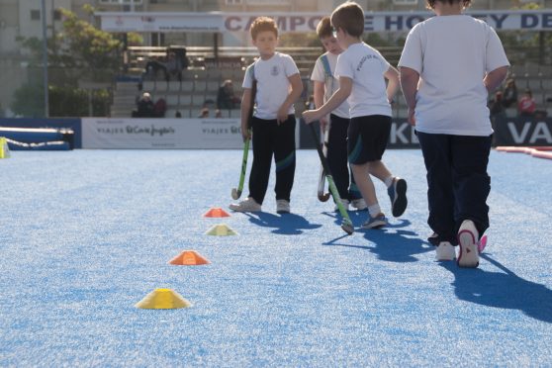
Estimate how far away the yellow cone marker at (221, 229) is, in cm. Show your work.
Opposite edges: (206, 233), (236, 233)
Real size parallel to the image plane ≈ 22.3 cm
Size in the image = 236 - 206 = 30 px
Focal length ≈ 890 px
Distance from the camera = focal length × real size / size in the image = 890 × 22.3 / 30 = 661.6 cm
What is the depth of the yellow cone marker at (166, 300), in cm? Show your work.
Opposite edges: (135, 303), (190, 303)
Real size parallel to the image plane ≈ 24.0 cm
Size in the image = 190 - 135 = 55 px
Distance from the camera = focal length × real size / size in the image = 890 × 24.0 / 55 = 388.4 cm
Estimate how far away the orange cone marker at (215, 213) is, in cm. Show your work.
Opposite edges: (203, 214), (229, 214)
Real size parallel to the image plane ≈ 22.5 cm
Size in the image = 229 - 203 = 26 px
Distance from the camera = focal length × real size / size in the image = 890 × 22.5 / 26 = 770.2 cm
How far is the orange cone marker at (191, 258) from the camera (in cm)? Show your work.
Opposite edges: (168, 262), (209, 262)
Real size parallel to the image plane ≈ 23.4 cm
Size in the image = 209 - 168 = 41 px
Distance from the camera = focal length × real size / size in the image = 890 × 23.4 / 41 = 508.0 cm
